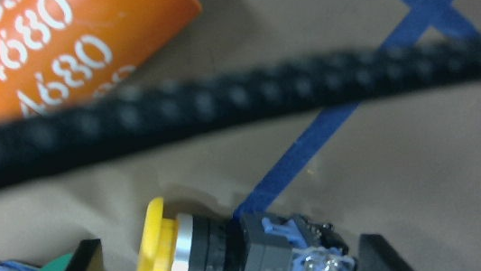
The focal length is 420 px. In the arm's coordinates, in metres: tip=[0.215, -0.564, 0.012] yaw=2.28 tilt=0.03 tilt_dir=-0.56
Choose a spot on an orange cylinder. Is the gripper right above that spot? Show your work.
Orange cylinder: pixel (97, 6)
Where the gripper would land: (227, 246)
Error right in the picture: about -0.037 m
Error up in the picture: about 0.089 m
Picture right, in the arm's axes = (cos(yaw), sin(yaw)) = (cos(2.28), sin(2.28)) = (-0.651, 0.759)
Picture up, in the arm's axes = (-sin(yaw), cos(yaw)) = (-0.759, -0.651)
Move = error right * picture right + error up * picture up = -0.037 * (-0.651, 0.759) + 0.089 * (-0.759, -0.651) = (-0.043, -0.086) m
Goal = tip + move = (0.215, -0.564) + (-0.043, -0.086) = (0.172, -0.650) m
Distance to move = sqrt((-0.043)^2 + (-0.086)^2) = 0.096 m
Lined up (within 0.02 m)? 0.096 >= 0.02, so no
